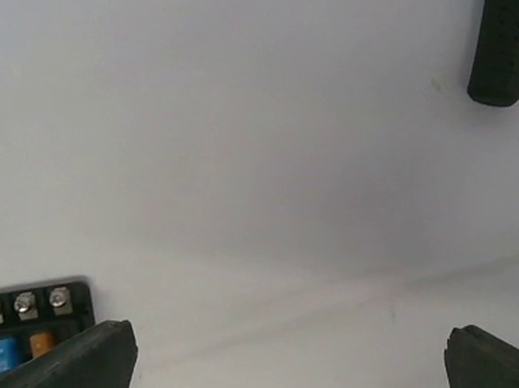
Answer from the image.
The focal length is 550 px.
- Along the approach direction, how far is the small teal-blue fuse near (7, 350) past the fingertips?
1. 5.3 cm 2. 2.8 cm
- 2. 2.8 cm
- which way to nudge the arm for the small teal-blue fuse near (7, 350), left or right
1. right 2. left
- 2. left
